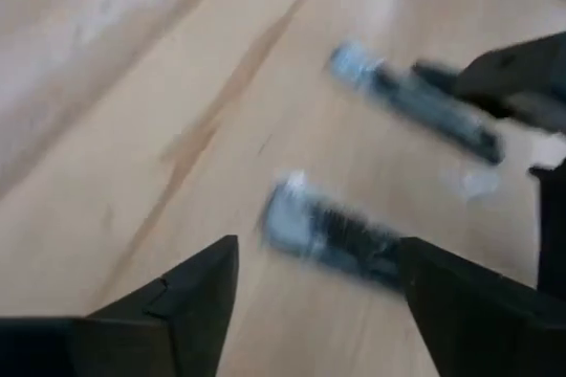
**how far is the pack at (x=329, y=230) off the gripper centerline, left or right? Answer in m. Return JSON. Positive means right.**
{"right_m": 0.01}

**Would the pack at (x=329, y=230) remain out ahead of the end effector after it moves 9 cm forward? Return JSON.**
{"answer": false}

